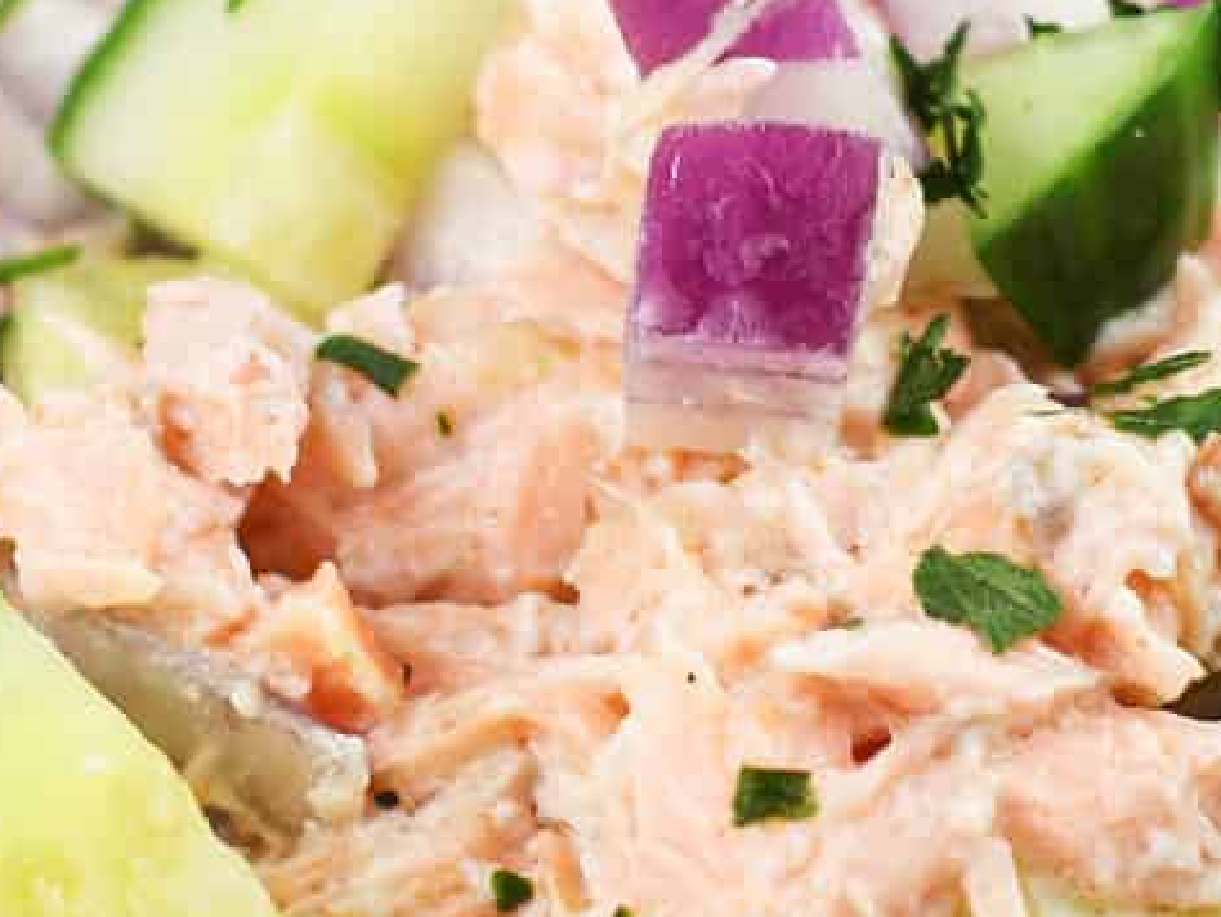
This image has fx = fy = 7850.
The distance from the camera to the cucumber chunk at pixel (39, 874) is 11.8 in.
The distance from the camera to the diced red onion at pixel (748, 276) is 12.4 in.
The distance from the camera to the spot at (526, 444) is 12.5 in.
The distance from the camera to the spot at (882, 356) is 12.6 in.
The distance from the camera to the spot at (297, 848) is 12.2 in.
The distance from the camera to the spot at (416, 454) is 12.7 in.
